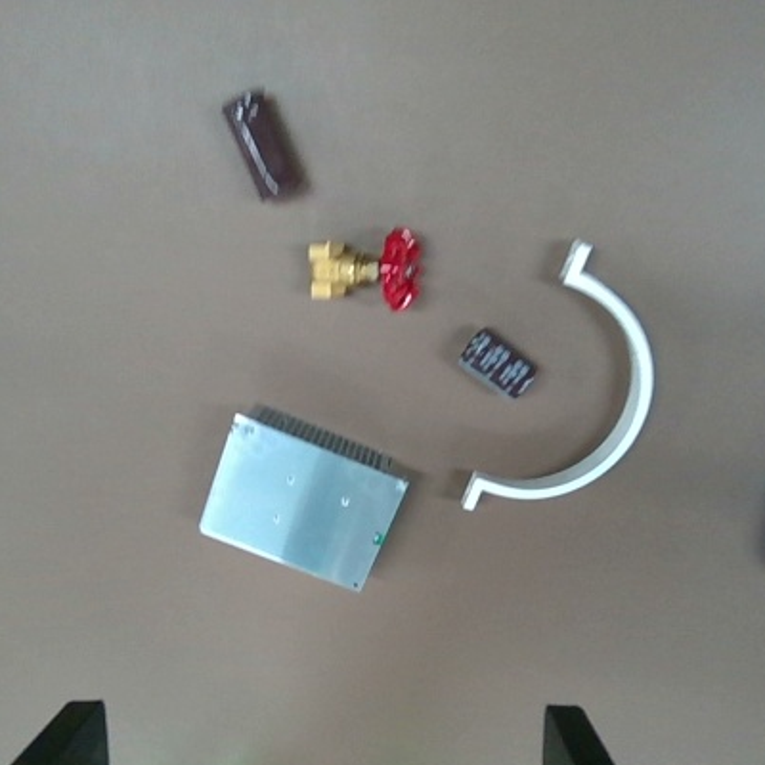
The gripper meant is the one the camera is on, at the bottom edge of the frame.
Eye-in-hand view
- Distance the end effector must still advance to come level with the dark capacitor in inches?
- 13.6 in
- Which way should you move, and how far in each direction, so you point directly at the dark capacitor in inches?
- Right by 3.8 in / up by 3.9 in
